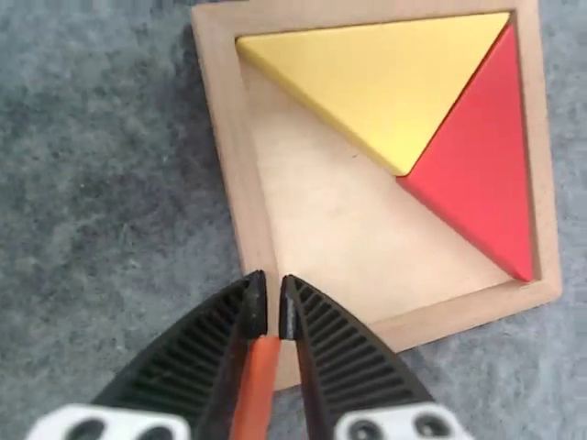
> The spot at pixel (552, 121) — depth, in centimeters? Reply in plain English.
It's roughly 16.7 cm from the lens.
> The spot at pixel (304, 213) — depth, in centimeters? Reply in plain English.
It's roughly 14.0 cm from the lens.
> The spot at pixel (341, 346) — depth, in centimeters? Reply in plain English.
It's roughly 9.7 cm from the lens.
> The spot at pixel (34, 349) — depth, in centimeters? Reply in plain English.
It's roughly 12.2 cm from the lens.
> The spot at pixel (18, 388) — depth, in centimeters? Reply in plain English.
It's roughly 12.2 cm from the lens.
